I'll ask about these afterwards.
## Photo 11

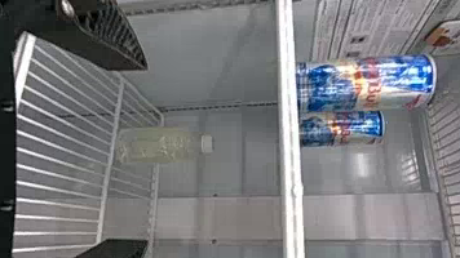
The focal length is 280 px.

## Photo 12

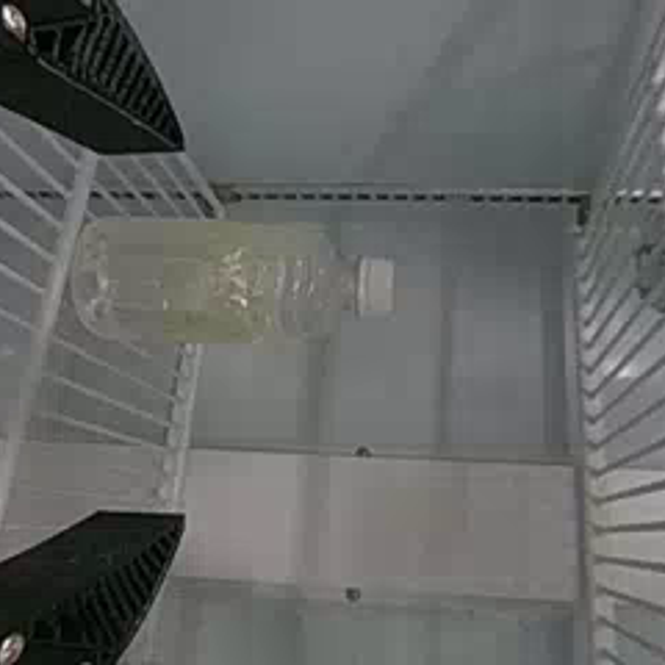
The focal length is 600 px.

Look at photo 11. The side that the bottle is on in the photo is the left.
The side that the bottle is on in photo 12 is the left.
